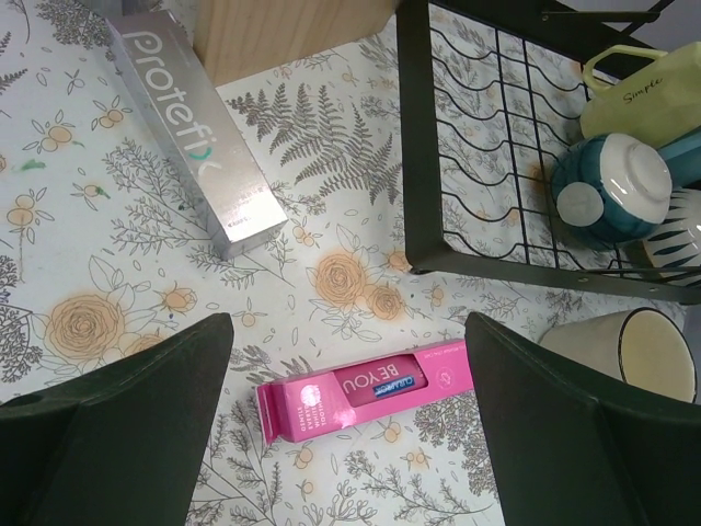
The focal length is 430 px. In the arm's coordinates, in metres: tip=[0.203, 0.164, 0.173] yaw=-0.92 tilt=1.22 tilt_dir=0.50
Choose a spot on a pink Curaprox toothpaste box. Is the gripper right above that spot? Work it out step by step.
Pink Curaprox toothpaste box: at (300, 408)
Going straight down, the gripper lands at: (258, 364)
Offset right in the picture ≈ 0.022 m
Offset up in the picture ≈ -0.028 m
Picture right, in the arm's axes = (cos(yaw), sin(yaw)) = (cos(-0.92), sin(-0.92)) = (0.606, -0.796)
Picture up, in the arm's axes = (-sin(yaw), cos(yaw)) = (0.796, 0.606)
Move = offset right × picture right + offset up × picture up = 0.022 × (0.606, -0.796) + (-0.028) × (0.796, 0.606) = (-0.009, -0.034) m
New position = tip + move = (0.203, 0.164) + (-0.009, -0.034) = (0.194, 0.130) m
Distance to move = √((-0.009)² + (-0.034)²) = 0.035 m
Lined up (within 0.02 m)? 0.035 ≥ 0.02, so no
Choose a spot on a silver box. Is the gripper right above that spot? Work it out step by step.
Silver box: at (183, 110)
Going straight down, the gripper lands at: (258, 364)
Offset right in the picture ≈ -0.068 m
Offset up in the picture ≈ 0.155 m
Picture right, in the arm's axes = (cos(yaw), sin(yaw)) = (cos(-0.92), sin(-0.92)) = (0.606, -0.796)
Picture up, in the arm's axes = (-sin(yaw), cos(yaw)) = (0.796, 0.606)
Move = offset right × picture right + offset up × picture up = -0.068 × (0.606, -0.796) + 0.155 × (0.796, 0.606) = (0.082, 0.148) m
New position = tip + move = (0.203, 0.164) + (0.082, 0.148) = (0.285, 0.312) m
Distance to move = √(0.082² + 0.148²) = 0.169 m
Lined up (within 0.02 m)? 0.169 ≥ 0.02, so no
